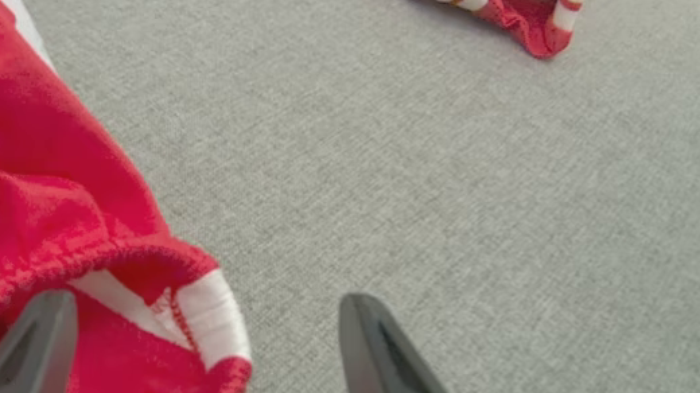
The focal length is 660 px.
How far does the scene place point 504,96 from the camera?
29.2cm

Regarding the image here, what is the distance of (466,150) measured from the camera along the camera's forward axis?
0.258 meters

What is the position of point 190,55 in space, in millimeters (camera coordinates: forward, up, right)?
(254, 55, -60)

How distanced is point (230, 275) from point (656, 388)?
0.127 m

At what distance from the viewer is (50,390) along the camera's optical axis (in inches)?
3.12

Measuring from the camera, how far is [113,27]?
10.14 inches

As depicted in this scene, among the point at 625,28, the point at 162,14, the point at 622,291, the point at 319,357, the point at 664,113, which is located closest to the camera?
the point at 319,357

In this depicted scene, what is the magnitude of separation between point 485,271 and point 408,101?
8.3cm

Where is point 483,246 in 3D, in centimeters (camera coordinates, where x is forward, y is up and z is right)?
(22.3, -1.7, 4.1)

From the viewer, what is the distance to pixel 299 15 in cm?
29.9

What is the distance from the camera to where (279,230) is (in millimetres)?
199

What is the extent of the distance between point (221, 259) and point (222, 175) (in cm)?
3.5

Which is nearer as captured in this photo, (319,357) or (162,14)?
(319,357)

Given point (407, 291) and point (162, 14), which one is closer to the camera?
point (407, 291)

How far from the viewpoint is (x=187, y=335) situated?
12.5 centimetres

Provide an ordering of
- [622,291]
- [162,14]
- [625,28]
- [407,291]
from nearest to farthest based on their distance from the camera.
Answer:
[407,291], [622,291], [162,14], [625,28]

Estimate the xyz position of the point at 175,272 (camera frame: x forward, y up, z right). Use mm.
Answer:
(125, -14, -33)

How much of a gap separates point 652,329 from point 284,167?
4.88 inches

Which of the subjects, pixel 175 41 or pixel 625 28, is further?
pixel 625 28

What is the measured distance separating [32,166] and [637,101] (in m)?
0.273

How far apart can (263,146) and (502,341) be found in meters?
0.097

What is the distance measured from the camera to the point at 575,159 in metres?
0.274

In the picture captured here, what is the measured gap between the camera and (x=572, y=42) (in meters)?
0.348
